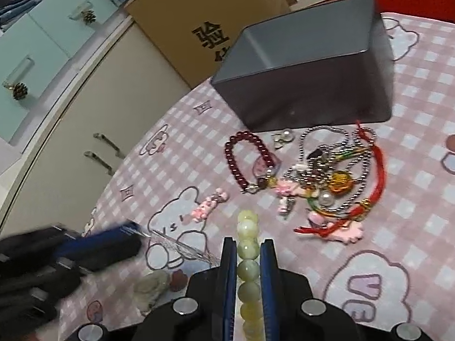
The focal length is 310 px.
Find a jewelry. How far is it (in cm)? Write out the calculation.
Position in the image: (242, 136)
Opposite edges: (231, 172), (269, 151)
Apparent span = sqrt((269 - 231)^2 + (172 - 151)^2) = 43 px
True span: about 4.0 cm
Distance = focal length * true span / apparent span = 310 * 4.0 / 43 = 28.8 cm
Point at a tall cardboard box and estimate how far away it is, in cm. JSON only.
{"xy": [195, 10], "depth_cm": 93.2}
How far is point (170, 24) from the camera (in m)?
0.99
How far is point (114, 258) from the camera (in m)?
0.17
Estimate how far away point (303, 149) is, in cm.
25.6
